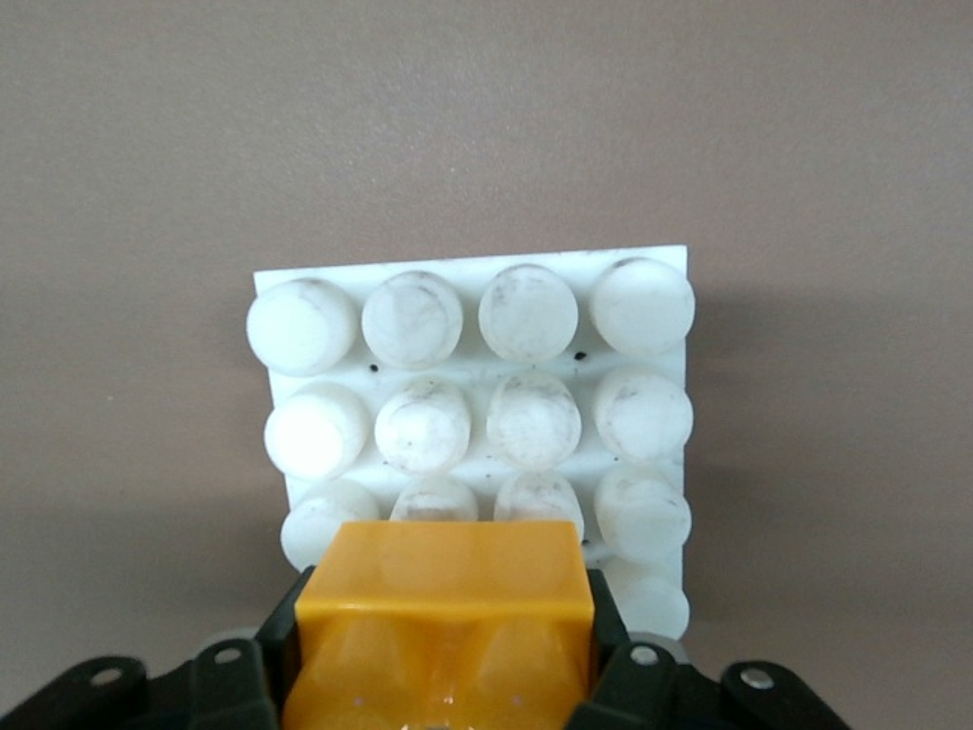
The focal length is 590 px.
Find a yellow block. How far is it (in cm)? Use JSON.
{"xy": [441, 601], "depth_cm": 12.0}
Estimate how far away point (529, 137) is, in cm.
17.1
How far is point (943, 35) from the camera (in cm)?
16.3
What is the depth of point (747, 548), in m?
0.203
